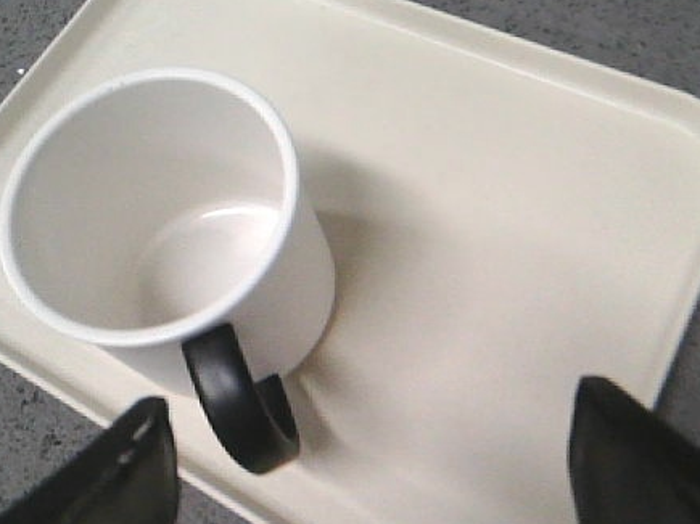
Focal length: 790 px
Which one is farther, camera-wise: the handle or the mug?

the mug

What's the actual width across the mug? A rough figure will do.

5 inches

